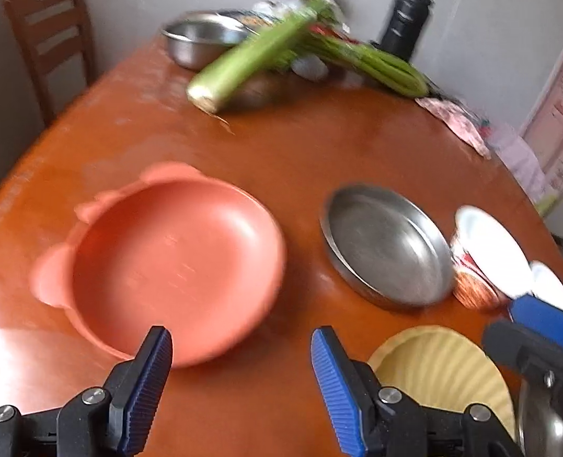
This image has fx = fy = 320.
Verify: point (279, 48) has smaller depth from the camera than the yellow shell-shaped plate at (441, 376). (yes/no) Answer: No
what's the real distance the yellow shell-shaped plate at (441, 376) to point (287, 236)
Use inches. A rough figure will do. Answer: 7
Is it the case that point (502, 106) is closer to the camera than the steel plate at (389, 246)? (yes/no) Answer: No
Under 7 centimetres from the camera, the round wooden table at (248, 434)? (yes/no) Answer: No
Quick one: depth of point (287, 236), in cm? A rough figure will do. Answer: 27
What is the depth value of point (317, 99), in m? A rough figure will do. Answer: 0.49
